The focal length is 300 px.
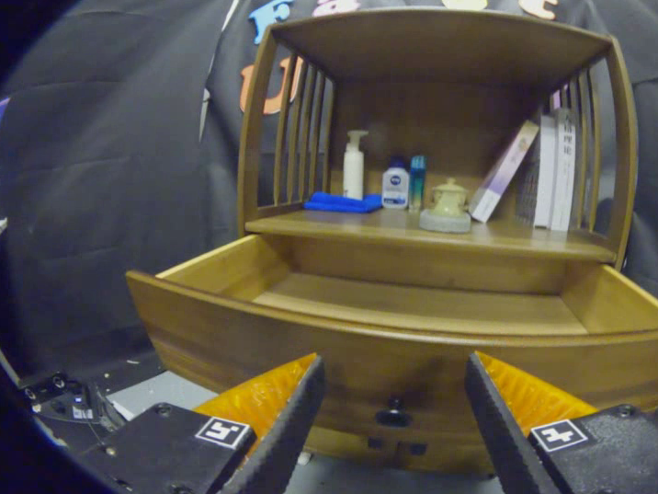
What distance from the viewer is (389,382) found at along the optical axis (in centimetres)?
15.5

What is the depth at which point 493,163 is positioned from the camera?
56.8 cm

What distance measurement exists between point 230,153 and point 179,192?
0.28 metres

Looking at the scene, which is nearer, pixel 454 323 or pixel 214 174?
pixel 454 323

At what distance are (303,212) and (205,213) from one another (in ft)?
2.91

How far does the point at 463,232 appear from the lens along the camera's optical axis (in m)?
0.39

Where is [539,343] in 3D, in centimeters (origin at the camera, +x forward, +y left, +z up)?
(11.8, -10.4, -5.8)

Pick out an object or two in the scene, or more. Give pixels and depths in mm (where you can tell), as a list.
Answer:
- wooden cabinet (621, 145): 231 mm
- drawer (235, 339): 193 mm
- countertop (538, 239)
- small dark knob (391, 413)
- pale lidded pot (446, 207): 393 mm
- white pump bottle (354, 166): 631 mm

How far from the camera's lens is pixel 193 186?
3.864 ft

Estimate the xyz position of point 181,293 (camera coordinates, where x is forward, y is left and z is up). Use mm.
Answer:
(202, 111, -38)

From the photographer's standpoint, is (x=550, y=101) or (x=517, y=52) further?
(x=550, y=101)

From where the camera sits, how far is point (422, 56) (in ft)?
1.48

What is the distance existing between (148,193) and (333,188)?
0.78 meters

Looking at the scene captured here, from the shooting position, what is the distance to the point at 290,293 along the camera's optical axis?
466 millimetres

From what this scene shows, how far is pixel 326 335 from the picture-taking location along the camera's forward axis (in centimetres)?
15.8

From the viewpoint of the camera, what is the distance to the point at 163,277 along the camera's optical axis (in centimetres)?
27.6

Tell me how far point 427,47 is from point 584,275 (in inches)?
20.38

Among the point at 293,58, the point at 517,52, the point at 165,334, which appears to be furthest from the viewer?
the point at 293,58
